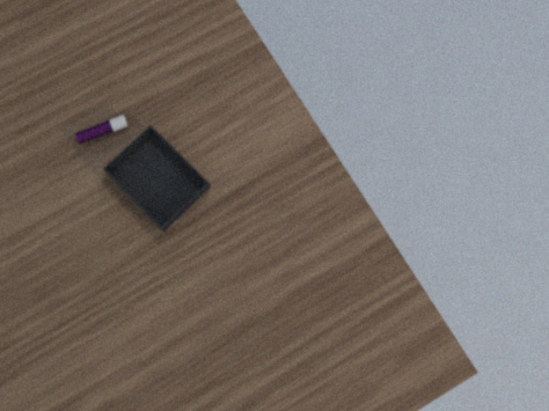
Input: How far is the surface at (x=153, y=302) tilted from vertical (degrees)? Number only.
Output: 90
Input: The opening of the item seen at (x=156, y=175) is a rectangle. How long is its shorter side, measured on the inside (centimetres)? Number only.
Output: 5.0
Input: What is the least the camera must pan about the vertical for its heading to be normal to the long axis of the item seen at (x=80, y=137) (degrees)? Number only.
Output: 22
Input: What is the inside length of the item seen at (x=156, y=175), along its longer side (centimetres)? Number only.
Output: 6.8
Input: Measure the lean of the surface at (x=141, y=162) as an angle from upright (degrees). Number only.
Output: 90
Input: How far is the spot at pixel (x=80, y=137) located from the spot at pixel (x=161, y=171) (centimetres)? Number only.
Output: 7.4
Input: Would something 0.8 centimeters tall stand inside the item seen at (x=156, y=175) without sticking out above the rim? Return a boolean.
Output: True
